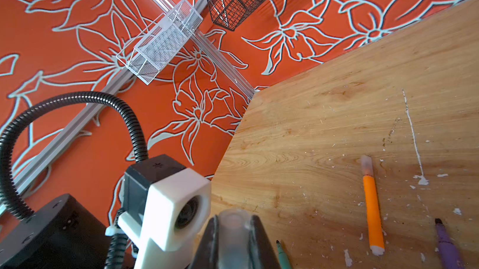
Starting at the purple pen located at (453, 265) in the picture, which direction, left or right, leads horizontally to the orange pen located at (373, 210)?
Left.

To tow the purple pen located at (453, 265) over to the orange pen located at (373, 210), which way should the robot drag it, left or right?
Left.

If this photo were flipped upside down, would the purple pen located at (453, 265) appear below the orange pen located at (373, 210)?
No.

